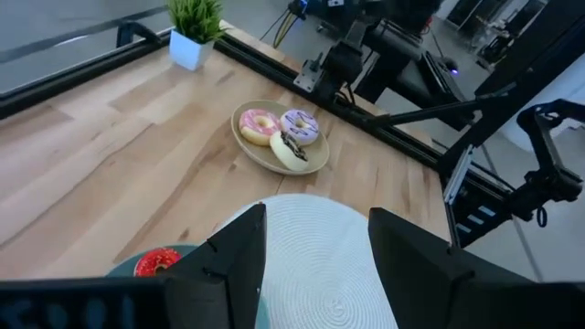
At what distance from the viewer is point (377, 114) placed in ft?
2.859

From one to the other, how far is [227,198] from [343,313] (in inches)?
9.13

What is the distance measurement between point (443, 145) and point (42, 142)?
34.60 inches

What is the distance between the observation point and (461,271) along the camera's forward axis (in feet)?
0.205

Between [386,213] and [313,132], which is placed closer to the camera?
[386,213]

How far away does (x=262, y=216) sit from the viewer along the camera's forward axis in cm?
9.5

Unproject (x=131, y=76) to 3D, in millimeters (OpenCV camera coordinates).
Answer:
(-301, -167, 541)

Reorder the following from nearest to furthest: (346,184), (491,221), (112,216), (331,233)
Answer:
(112,216) < (331,233) < (346,184) < (491,221)

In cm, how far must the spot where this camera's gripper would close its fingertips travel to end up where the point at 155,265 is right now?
28.0

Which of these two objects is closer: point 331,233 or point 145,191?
point 145,191

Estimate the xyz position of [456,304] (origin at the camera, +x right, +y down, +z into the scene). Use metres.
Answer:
(0.033, 0.028, 0.060)

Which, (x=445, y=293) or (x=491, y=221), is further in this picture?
(x=491, y=221)

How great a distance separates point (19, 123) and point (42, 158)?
6.8 centimetres

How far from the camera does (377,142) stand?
76.7 centimetres

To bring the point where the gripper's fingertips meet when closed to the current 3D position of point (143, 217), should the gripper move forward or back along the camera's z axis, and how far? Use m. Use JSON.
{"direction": "forward", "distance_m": 0.268}

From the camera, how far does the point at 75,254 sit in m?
0.319

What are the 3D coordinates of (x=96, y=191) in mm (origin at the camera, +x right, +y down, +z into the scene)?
(-253, 31, 374)

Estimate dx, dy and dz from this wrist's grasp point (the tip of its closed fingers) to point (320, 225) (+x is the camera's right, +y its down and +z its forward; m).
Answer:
(0.032, 0.078, 0.381)

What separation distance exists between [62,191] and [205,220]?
0.569ft

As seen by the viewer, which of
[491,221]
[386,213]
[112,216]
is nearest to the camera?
[386,213]

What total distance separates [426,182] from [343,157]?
24.2 centimetres

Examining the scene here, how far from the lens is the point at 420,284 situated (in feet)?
0.241

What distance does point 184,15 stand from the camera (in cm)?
54.3

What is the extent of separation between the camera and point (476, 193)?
0.747 m

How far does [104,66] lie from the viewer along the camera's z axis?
51.2 centimetres

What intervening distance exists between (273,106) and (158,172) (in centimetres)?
28.5

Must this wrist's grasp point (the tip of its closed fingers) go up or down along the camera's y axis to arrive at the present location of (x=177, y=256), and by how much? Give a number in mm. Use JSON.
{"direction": "down", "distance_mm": 84}
